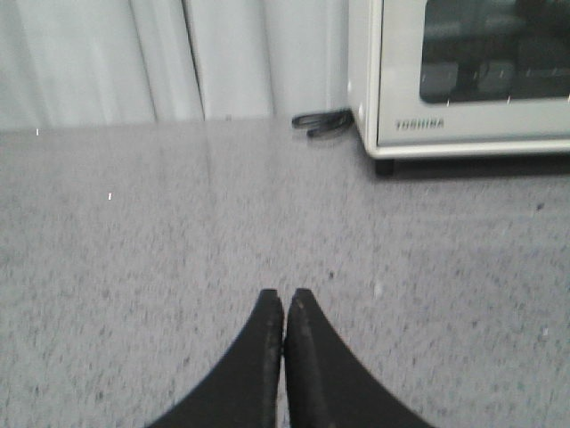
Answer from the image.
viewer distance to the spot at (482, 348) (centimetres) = 21.4
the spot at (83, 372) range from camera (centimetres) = 21.6
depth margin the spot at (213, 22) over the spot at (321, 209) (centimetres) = 23.7
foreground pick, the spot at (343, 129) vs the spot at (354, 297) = spot at (354, 297)
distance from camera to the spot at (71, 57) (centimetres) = 63.2
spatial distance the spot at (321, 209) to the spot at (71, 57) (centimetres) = 47.9
